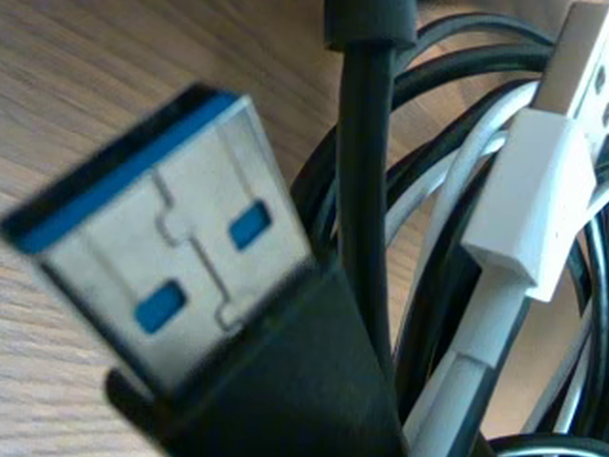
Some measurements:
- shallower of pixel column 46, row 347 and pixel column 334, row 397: Pixel column 334, row 397
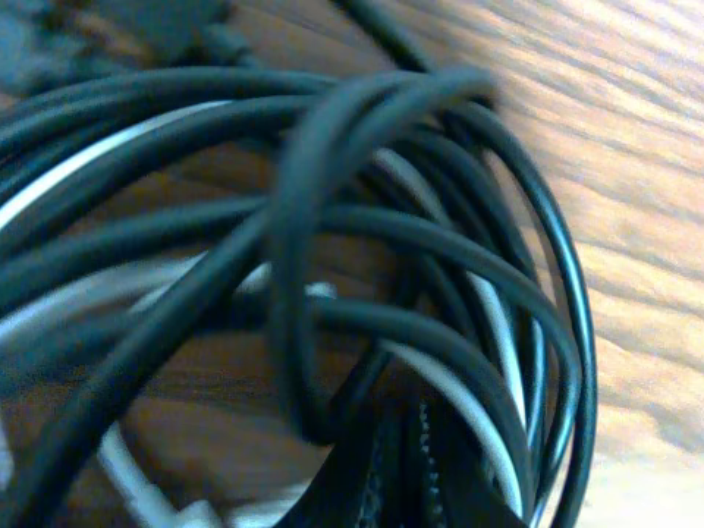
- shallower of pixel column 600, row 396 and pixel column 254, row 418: Pixel column 254, row 418
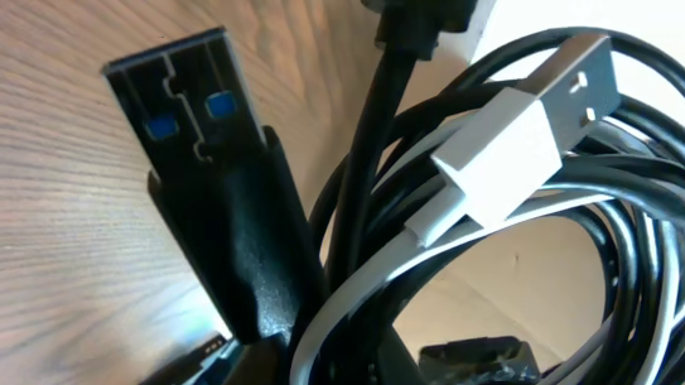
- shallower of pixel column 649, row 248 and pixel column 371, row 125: Pixel column 371, row 125
